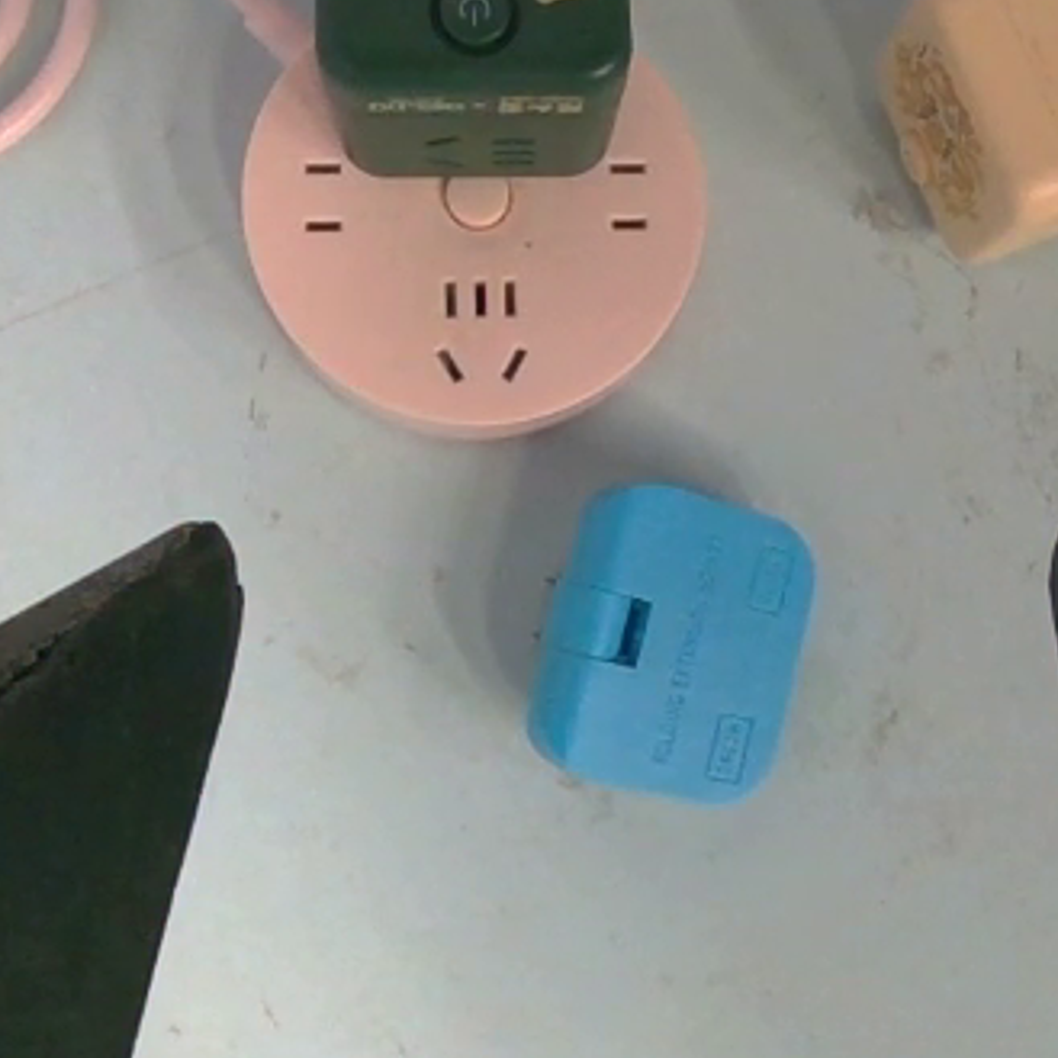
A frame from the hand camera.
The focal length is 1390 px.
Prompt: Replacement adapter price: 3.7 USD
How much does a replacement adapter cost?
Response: 3.7 USD

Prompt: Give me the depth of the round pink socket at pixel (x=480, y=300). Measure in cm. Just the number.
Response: 30.1

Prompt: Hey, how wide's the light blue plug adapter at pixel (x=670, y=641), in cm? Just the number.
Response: 5.8

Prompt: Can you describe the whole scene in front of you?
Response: A blue plug adapter lies on a scuffed grey surface, below a round pink power socket with a dark green cube-shaped device on it. A peach-coloured object is at the upper right and part of a pink cord is at the upper left. Dark gripper fingers show at the left and right edges.

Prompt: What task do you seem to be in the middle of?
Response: Probably picking up a plug adapter

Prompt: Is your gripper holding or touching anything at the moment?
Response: No, it looks empty

